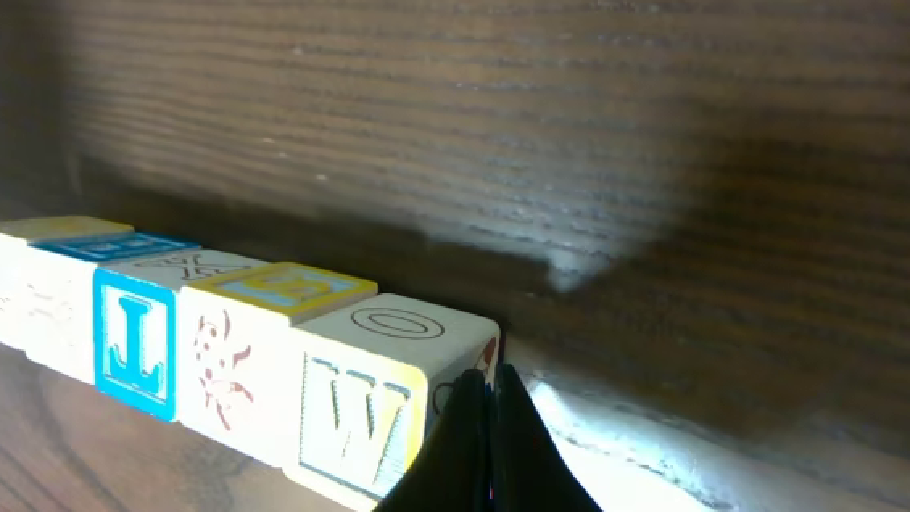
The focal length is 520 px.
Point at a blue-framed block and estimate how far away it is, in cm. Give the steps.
Location: (136, 303)
Edge pixels: (134, 279), (134, 406)
Size in pixels = 406 - 279 = 127 px
True size ≈ 2.8 cm
Distance = focal length * true size / size in pixels = 520 * 2.8 / 127 = 11.5 cm
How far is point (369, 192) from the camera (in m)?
0.12
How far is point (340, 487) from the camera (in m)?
0.09
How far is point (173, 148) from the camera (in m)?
0.15
